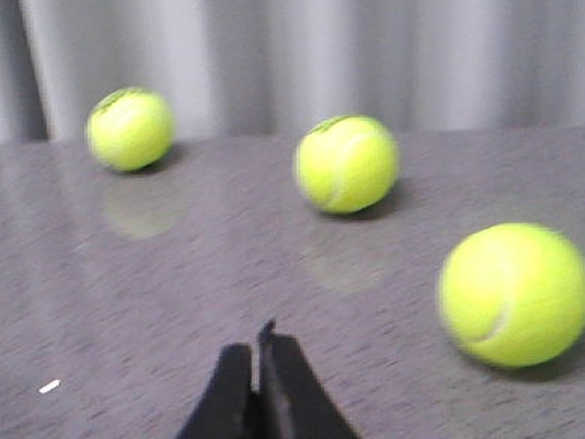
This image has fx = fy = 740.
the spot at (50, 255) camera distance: 19.5 in
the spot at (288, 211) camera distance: 20.5 in
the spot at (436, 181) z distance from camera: 21.5 in
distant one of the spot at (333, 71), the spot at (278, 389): The spot at (333, 71)
